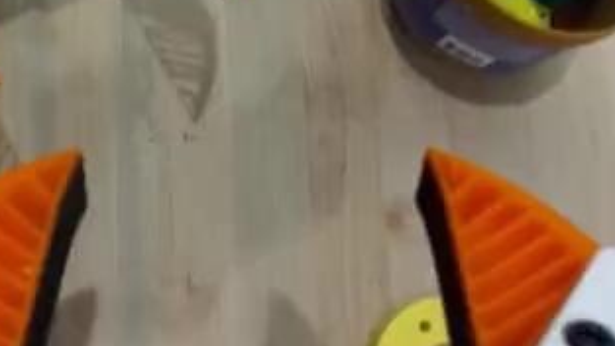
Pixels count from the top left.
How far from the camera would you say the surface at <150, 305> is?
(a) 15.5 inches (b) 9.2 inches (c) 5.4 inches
a
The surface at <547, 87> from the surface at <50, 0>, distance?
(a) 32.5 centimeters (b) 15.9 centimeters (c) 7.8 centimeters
a
